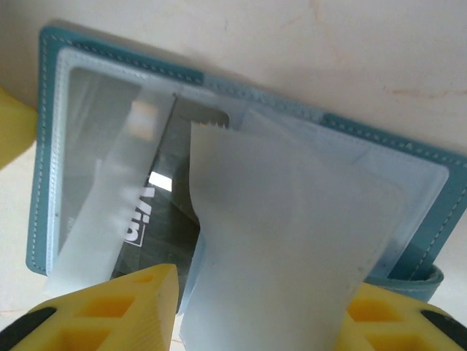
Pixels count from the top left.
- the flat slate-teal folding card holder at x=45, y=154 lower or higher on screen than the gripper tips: higher
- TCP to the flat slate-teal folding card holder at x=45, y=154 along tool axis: 3 centimetres
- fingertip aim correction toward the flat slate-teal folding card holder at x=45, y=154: left 7 centimetres, up 3 centimetres
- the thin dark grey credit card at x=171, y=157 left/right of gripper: left
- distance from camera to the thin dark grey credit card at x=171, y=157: 10 centimetres
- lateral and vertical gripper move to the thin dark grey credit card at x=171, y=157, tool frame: left 2 centimetres, up 3 centimetres
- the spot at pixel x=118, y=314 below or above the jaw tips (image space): below
